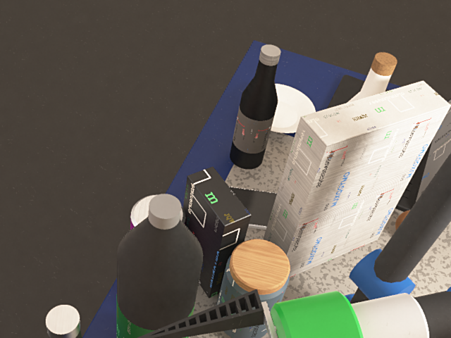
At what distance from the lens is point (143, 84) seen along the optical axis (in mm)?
2215

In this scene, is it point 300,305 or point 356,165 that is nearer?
point 300,305

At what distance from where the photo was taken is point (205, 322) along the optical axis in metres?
0.52

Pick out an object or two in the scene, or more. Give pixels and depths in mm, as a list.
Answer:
- jar [253,274]: 712 mm

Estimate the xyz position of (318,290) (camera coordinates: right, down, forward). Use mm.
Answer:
(139, 182, 869)

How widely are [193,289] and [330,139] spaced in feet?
0.76

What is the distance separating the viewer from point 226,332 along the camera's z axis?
0.79 meters

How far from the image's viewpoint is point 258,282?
0.70 meters

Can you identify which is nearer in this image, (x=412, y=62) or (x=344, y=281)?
(x=344, y=281)

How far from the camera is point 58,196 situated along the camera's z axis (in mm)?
1792

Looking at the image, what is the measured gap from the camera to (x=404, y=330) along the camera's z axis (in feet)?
1.61

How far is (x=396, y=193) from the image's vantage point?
2.808 feet

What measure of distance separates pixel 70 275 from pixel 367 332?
4.130 feet

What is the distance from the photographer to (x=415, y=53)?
2618mm

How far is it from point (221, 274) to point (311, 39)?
1962 millimetres

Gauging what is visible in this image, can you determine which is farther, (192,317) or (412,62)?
(412,62)

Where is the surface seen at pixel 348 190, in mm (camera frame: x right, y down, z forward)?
(162, 28, 767)

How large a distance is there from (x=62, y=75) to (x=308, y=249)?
1.60 m
